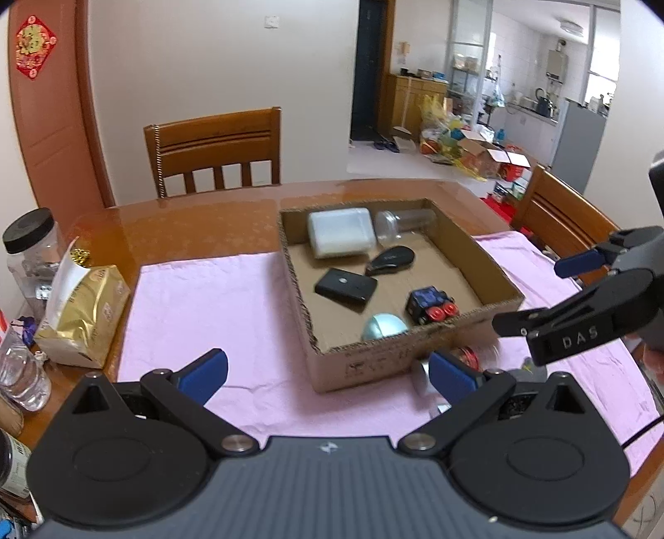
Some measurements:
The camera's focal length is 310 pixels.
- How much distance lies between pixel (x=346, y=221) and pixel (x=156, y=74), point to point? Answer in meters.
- Around 1.918 meters
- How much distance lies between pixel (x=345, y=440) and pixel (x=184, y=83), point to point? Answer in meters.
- Around 2.137 meters
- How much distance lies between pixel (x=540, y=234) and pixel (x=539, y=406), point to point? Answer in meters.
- Around 0.713 meters
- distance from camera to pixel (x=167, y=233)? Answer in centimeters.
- Around 49.4 centimeters
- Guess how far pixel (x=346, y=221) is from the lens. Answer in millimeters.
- Around 419 millimeters
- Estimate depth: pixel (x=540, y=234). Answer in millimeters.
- Around 606 millimeters
